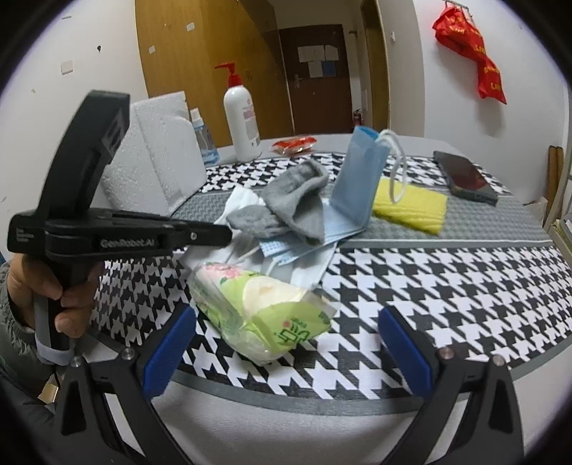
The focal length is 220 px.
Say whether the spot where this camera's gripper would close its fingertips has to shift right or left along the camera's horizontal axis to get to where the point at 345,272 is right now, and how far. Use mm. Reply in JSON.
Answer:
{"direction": "right", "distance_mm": 42}

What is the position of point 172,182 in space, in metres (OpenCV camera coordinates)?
(-0.156, -0.083, 0.262)

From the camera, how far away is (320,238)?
0.149 meters

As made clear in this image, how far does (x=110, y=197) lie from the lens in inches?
6.89

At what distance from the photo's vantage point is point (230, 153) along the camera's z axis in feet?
1.539

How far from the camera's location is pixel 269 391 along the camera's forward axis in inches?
3.87

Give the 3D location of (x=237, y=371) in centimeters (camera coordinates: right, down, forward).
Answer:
(-2.8, 7.4, 10.9)

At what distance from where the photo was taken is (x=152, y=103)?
0.646ft

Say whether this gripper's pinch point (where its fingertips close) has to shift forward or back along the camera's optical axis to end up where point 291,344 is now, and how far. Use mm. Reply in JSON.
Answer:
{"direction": "back", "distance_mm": 38}

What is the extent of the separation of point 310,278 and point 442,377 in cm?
11.3

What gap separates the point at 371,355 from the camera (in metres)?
0.106

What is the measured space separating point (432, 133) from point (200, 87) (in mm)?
1501

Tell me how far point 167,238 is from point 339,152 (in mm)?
331

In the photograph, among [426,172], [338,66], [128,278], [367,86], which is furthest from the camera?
[338,66]

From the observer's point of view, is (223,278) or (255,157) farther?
(255,157)

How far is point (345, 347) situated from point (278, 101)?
318.0cm

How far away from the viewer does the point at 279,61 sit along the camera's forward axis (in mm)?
2508

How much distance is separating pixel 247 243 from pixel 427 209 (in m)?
0.171

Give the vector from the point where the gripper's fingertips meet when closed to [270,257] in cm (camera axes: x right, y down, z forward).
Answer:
(-1.3, -2.6, 2.9)

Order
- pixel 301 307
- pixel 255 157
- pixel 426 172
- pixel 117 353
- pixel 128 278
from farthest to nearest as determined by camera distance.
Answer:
pixel 255 157 > pixel 426 172 > pixel 128 278 > pixel 117 353 > pixel 301 307

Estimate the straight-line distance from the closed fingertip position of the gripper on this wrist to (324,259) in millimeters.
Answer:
52

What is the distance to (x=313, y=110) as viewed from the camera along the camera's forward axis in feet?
10.680

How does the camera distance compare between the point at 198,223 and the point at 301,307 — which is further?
the point at 198,223

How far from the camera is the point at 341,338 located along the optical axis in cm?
11.7

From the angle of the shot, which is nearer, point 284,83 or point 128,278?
point 128,278

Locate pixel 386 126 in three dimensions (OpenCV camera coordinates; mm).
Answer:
(1236, -1453, 2229)

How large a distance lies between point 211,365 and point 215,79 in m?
1.586
